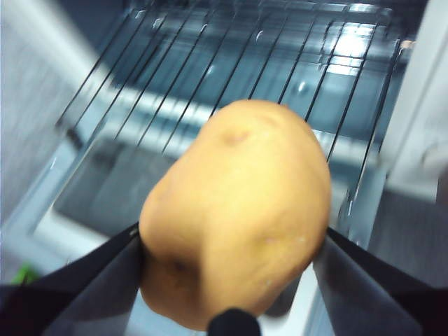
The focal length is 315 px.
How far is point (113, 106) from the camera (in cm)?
32.8
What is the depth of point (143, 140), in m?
0.34
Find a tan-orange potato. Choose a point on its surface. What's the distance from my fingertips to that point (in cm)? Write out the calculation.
Where the fingertips would meet: at (229, 228), depth ≈ 13.4 cm
Tan-orange potato: at (238, 211), depth ≈ 8.8 cm
Forward = object depth - fingertip depth = 8.8 - 13.4 = -4.6 cm
Right of the fingertips ≈ 0.3 cm
Down from the fingertips ≈ -1.4 cm
Straight-line distance = √(forward² + right² + down²) = √((-4.6)² + 0.3² + (-1.4)²) = 4.8 cm
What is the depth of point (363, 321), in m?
0.09
